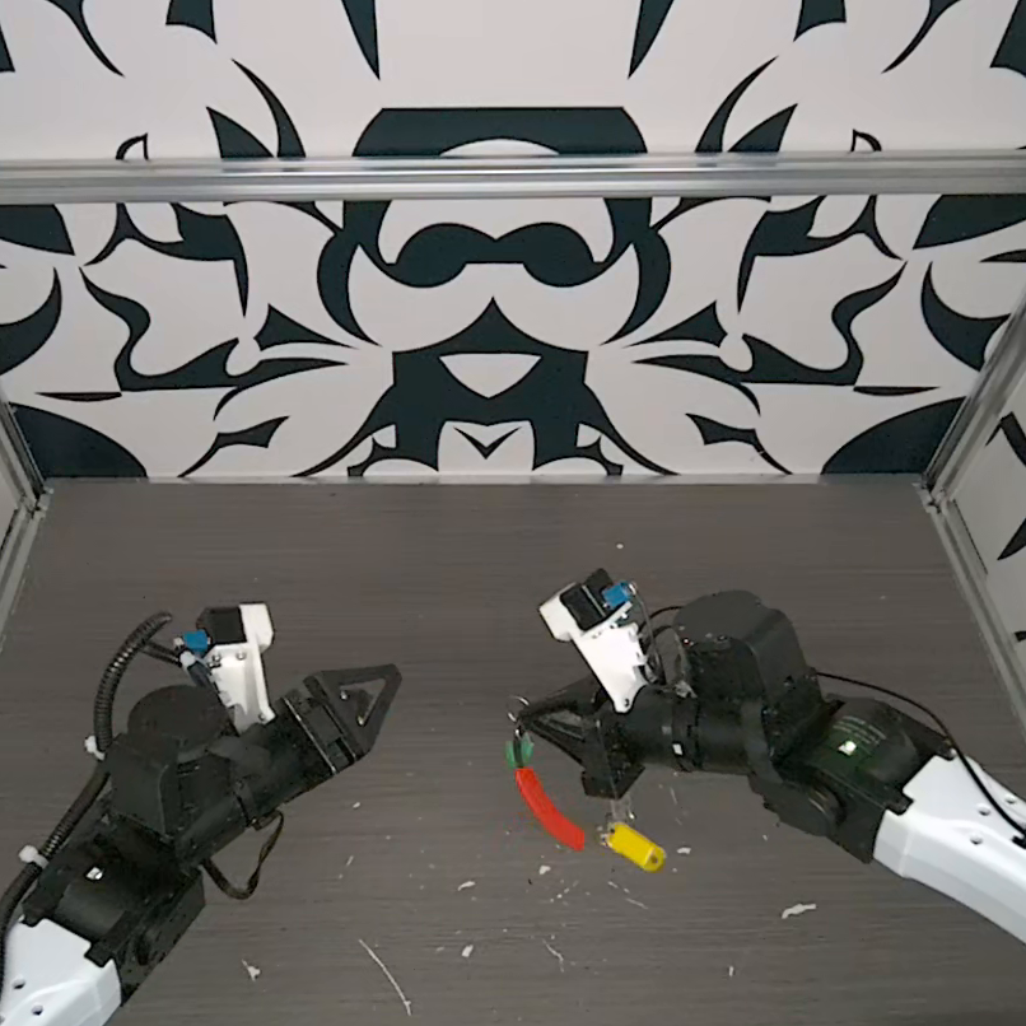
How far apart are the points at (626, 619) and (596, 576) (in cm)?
3.8
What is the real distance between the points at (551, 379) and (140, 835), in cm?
76.9
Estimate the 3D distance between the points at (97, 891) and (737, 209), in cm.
88.0
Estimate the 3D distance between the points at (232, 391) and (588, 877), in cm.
69.9
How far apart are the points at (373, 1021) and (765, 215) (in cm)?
87.7
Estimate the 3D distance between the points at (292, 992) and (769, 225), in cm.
89.3
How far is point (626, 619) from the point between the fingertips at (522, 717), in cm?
12.9
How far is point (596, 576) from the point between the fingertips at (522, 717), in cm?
14.5
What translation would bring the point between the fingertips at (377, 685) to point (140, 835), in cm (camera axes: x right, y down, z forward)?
-13.0, 7.2, -16.6
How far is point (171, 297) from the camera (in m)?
1.073
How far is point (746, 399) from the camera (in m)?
1.190
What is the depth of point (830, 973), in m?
0.845
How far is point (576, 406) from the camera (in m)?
1.181
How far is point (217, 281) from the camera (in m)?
1.059
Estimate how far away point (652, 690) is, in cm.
66.0
